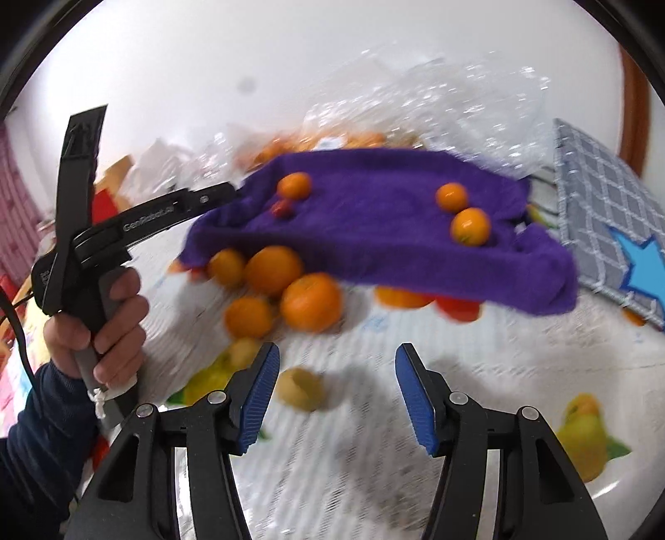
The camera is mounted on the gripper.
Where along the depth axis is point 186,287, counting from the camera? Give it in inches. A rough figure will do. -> 9 inches
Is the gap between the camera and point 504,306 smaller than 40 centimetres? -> yes
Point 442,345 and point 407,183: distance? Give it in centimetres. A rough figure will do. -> 21 centimetres
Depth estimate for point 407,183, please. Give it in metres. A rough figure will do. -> 0.29 metres
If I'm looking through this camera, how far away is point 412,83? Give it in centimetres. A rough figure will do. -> 32 centimetres
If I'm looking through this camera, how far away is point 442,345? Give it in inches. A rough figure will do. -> 6 inches
